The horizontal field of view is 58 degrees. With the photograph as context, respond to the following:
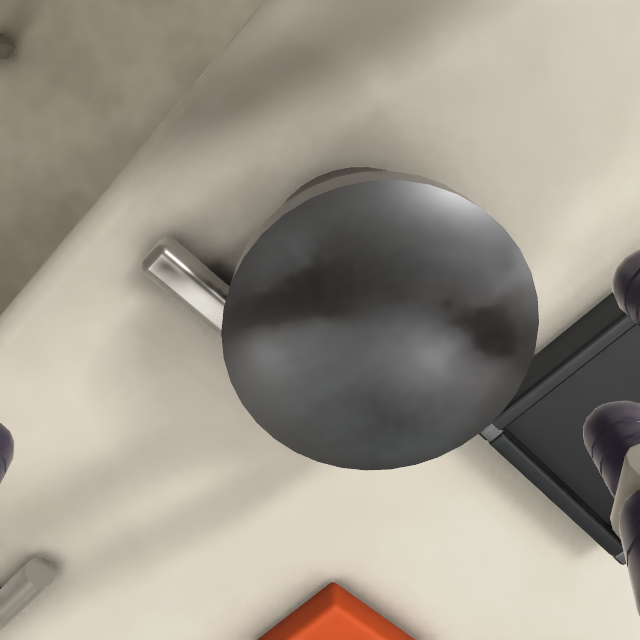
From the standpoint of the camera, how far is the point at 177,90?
0.984 meters

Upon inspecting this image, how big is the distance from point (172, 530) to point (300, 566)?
96mm

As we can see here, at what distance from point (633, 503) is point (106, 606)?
15.54 inches

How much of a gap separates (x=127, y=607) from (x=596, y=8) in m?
0.484

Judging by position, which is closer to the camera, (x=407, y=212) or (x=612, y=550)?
(x=407, y=212)

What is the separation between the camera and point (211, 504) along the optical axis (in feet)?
1.295

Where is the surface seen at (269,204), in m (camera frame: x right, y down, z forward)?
(-0.028, -0.063, 0.316)

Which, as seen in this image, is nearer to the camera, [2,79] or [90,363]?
[90,363]

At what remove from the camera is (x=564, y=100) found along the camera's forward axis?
0.984 feet

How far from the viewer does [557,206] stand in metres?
0.322

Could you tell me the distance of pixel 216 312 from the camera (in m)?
0.316

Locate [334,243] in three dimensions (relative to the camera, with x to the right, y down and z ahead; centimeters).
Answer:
(0.5, -2.8, 21.4)

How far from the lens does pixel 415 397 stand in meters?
0.241

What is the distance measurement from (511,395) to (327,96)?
0.173 m

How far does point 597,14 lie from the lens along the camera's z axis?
11.21 inches

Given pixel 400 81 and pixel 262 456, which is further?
pixel 262 456

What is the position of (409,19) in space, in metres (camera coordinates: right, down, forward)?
(0.044, -0.148, 0.283)

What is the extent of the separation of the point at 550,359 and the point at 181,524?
26.8 cm

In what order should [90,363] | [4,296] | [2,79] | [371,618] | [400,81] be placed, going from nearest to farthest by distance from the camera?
[400,81]
[90,363]
[371,618]
[2,79]
[4,296]

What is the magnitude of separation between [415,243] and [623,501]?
10.9cm

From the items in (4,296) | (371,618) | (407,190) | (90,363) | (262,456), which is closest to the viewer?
(407,190)

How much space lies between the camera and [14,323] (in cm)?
34.0

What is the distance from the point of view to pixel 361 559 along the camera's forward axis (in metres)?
0.419
